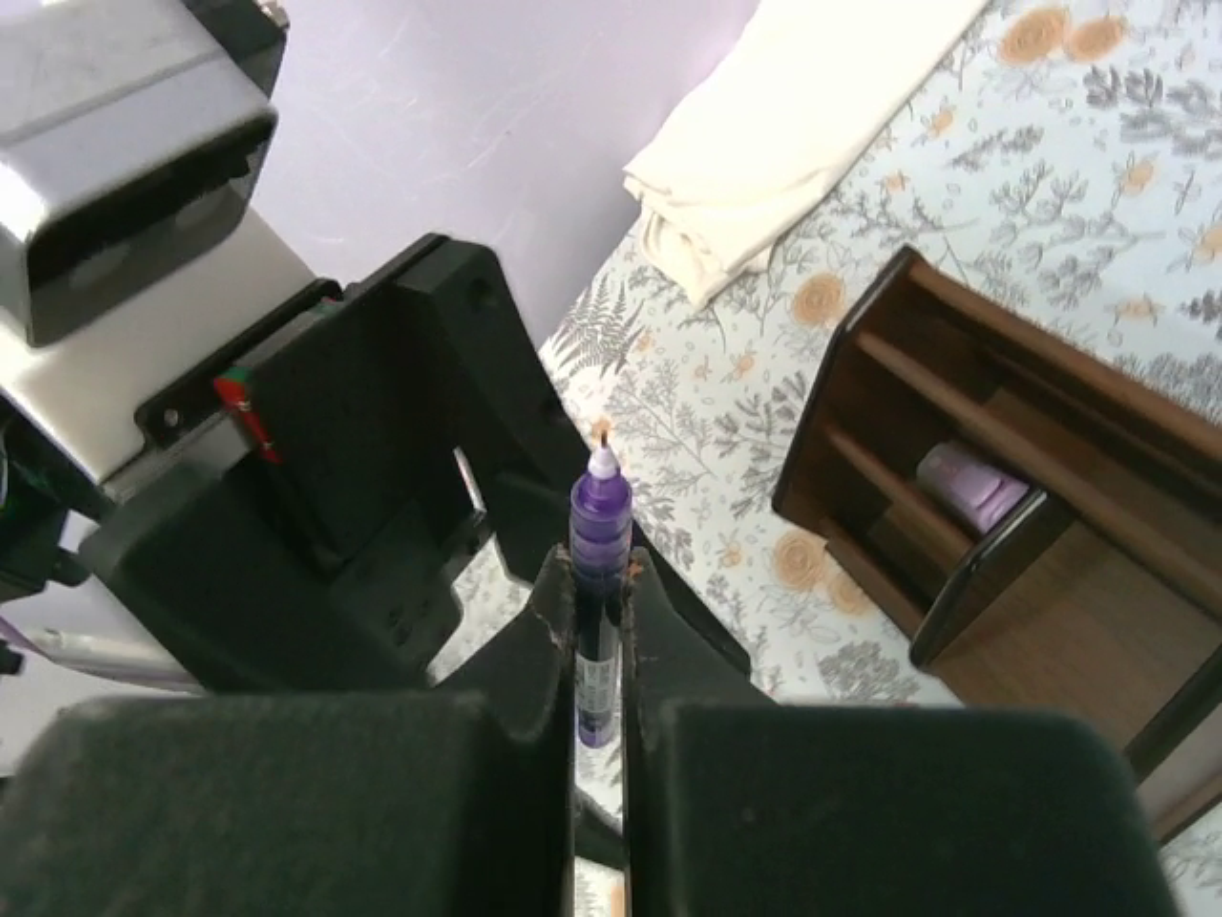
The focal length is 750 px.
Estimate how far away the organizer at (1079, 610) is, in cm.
27.1
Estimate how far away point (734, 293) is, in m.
0.58
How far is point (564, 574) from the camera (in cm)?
12.8
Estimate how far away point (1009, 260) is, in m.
0.42
